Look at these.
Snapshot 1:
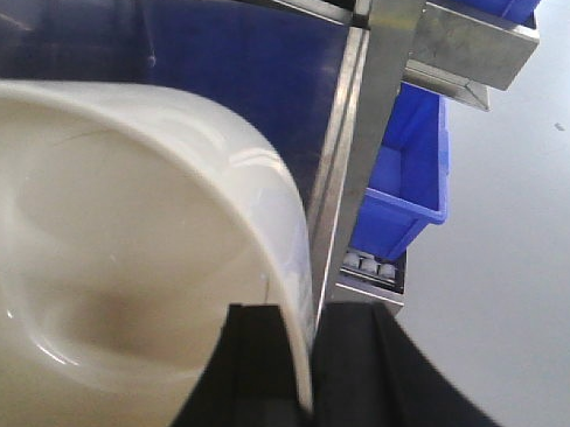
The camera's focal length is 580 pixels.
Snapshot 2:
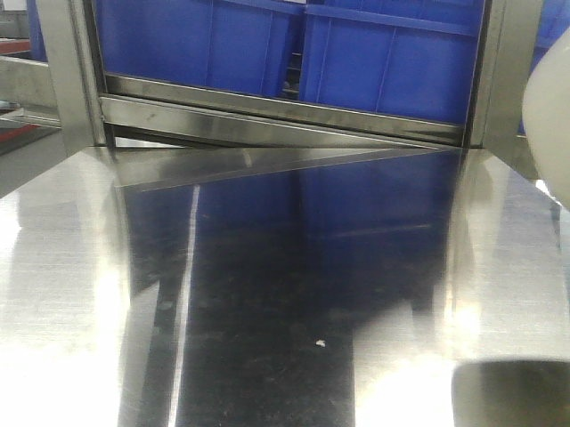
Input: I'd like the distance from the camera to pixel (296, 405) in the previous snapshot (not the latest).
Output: 8.6cm.
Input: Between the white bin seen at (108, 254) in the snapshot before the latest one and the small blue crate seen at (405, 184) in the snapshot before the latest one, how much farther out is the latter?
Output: 101.5cm.
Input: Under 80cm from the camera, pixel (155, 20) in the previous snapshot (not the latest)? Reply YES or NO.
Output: YES.
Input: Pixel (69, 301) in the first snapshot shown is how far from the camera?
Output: 18.7cm.
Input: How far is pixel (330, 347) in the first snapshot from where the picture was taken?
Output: 9.9cm.
